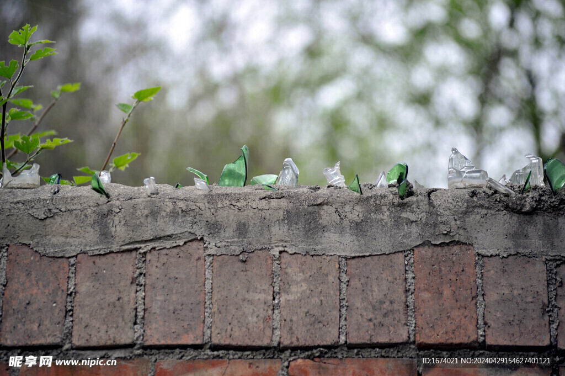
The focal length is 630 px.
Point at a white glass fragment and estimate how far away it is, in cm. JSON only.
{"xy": [464, 172], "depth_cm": 123.5}
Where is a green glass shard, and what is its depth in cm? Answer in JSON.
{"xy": [235, 170], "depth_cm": 127.0}
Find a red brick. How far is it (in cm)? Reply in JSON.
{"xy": [94, 370], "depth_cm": 113.9}
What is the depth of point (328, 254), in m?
1.171
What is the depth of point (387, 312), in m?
1.147
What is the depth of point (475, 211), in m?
1.185
